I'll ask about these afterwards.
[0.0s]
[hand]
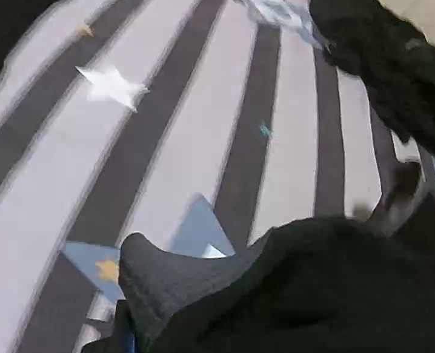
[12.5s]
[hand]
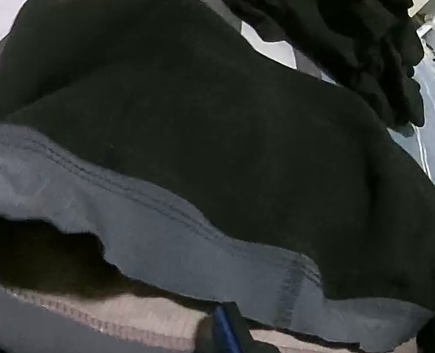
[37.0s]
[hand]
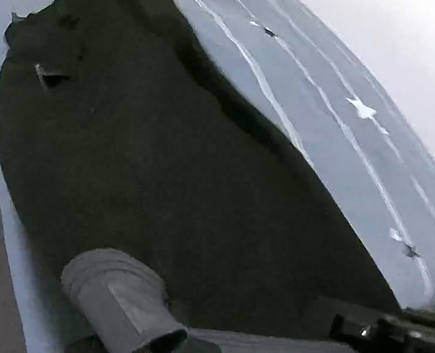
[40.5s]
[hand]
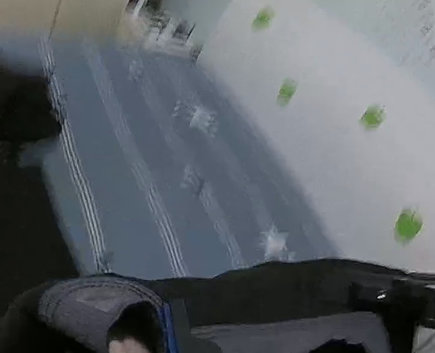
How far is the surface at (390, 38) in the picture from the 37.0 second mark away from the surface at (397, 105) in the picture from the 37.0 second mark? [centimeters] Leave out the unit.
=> 20.7
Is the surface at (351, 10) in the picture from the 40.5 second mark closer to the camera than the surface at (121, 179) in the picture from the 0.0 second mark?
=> no
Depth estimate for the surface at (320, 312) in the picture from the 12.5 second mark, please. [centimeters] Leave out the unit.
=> 14.8
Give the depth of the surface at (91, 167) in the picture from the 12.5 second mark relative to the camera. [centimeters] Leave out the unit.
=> 10.8
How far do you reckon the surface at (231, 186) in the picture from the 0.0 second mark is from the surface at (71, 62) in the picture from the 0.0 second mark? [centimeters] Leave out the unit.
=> 22.3
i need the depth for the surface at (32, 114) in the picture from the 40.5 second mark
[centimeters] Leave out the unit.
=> 85.4
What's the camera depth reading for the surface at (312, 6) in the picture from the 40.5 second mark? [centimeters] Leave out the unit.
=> 135.7
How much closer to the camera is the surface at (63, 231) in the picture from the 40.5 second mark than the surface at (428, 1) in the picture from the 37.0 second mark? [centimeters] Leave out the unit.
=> 13.6
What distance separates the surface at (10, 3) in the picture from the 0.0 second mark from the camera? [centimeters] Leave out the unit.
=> 37.2
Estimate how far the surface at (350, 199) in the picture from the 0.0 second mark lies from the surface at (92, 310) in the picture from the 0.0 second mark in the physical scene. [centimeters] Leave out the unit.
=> 30.7
